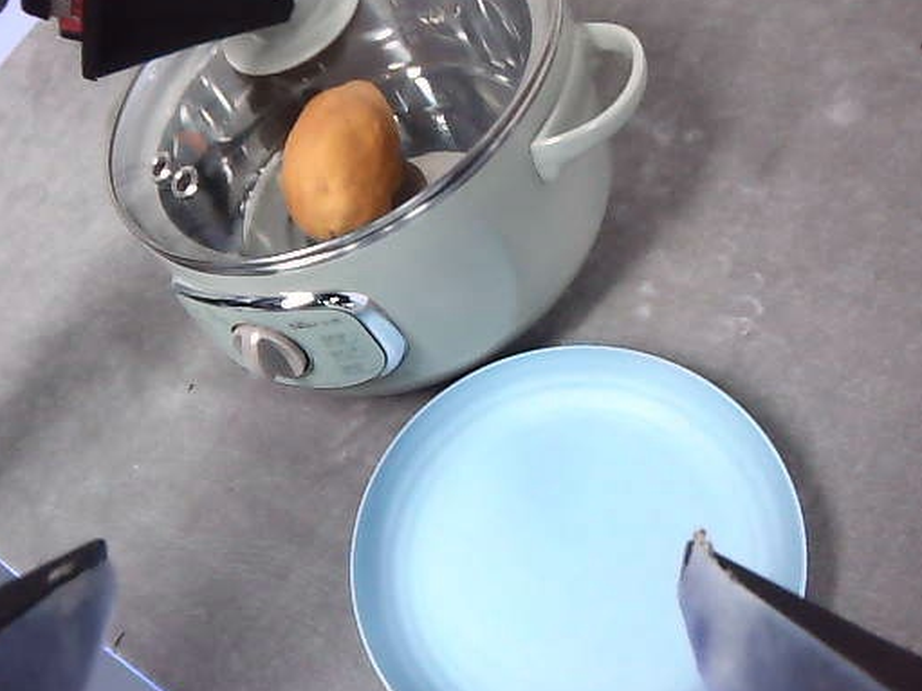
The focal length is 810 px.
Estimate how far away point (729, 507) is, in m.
0.360
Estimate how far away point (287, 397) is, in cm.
48.7
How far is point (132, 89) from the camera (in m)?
0.448
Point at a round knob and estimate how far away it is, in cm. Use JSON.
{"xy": [271, 354], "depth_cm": 39.1}
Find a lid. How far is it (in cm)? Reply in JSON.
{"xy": [455, 51], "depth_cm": 45.5}
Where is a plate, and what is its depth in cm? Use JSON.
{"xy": [536, 502], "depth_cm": 39.5}
